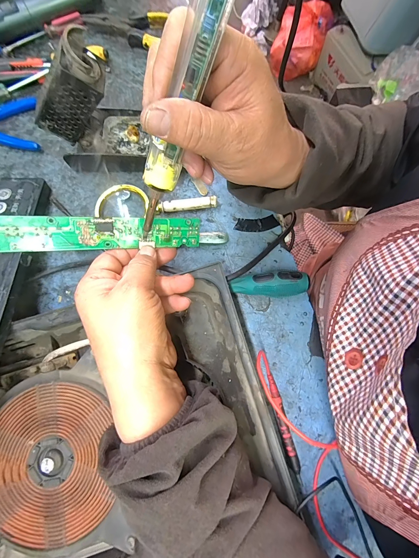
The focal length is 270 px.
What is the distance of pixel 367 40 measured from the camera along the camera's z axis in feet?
3.48

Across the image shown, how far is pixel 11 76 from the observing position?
0.37 metres

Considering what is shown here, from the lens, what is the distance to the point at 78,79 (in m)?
0.24

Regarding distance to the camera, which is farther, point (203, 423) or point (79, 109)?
point (79, 109)

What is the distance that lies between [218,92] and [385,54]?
54.62 inches

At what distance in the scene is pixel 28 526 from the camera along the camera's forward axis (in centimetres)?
23.7

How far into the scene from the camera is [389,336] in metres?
0.19

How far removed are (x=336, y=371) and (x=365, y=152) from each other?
207 millimetres

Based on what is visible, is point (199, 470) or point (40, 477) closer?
point (199, 470)

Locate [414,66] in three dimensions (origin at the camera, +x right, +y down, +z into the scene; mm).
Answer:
(734, -761, 953)

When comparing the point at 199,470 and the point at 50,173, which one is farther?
the point at 50,173

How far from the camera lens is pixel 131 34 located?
37.9 centimetres

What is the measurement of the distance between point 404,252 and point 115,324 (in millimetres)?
225

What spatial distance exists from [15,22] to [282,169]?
17.99 inches

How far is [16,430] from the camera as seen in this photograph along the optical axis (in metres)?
0.25

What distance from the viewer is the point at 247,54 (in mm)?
160

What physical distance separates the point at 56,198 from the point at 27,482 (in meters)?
0.31

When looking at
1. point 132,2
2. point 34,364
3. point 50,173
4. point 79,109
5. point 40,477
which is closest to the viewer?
point 40,477

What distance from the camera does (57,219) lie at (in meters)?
0.24

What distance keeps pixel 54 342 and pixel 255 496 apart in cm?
24.9

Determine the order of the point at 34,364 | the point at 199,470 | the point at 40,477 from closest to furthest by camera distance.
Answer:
the point at 199,470 < the point at 40,477 < the point at 34,364

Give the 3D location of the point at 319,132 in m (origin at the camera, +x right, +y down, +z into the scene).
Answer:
(0.086, -0.115, 0.208)

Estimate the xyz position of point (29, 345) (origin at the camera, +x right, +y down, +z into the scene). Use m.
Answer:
(-0.202, 0.075, 0.299)
